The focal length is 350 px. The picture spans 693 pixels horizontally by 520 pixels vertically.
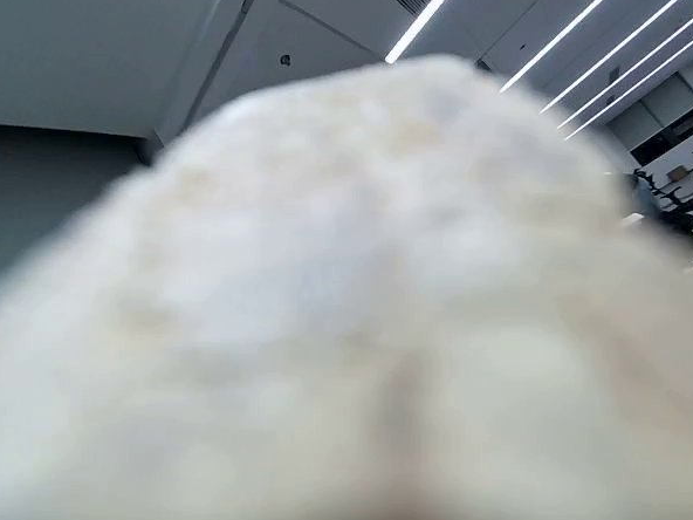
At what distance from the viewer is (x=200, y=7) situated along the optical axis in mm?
1570

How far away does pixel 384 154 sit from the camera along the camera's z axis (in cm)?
7.5

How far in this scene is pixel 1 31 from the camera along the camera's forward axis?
125.0cm

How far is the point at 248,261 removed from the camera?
0.061m

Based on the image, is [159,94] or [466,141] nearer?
[466,141]

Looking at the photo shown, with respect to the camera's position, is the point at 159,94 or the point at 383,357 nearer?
the point at 383,357

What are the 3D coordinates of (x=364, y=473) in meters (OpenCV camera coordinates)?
(0.002, 0.025, 0.041)

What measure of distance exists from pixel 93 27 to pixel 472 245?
1910mm

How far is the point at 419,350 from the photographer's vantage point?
4.9 cm

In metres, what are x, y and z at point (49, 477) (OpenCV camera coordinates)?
(-0.056, 0.041, 0.065)

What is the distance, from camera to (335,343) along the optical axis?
5.1cm

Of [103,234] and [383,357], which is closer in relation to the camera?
[383,357]

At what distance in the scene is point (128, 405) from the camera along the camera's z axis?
1.90 inches

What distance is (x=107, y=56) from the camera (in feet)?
5.045

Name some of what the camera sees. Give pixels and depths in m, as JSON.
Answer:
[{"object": "pale blurred mass", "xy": [363, 328], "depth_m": 0.052}]

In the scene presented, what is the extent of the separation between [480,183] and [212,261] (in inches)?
2.01

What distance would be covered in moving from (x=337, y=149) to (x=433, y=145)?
0.80 inches
